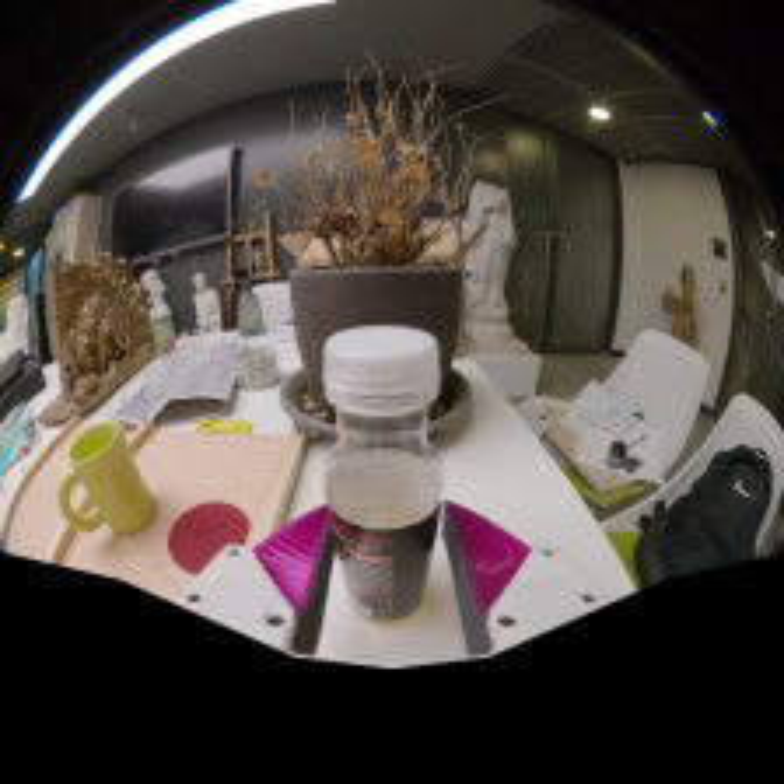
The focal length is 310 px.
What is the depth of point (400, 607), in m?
0.14
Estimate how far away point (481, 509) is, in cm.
26.8
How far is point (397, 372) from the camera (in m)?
0.09
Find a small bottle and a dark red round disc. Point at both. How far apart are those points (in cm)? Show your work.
Small bottle: at (383, 474), depth ~ 9.8 cm
Dark red round disc: at (201, 533), depth ~ 21.6 cm
Gap in the image plane ~ 20.3 cm
Depth gap = 21.6 - 9.8 = 11.8 cm
Total distance = sqrt(gap in the image plane**2 + depth gap**2) = sqrt(20.3**2 + 11.8**2) = 23.5 cm
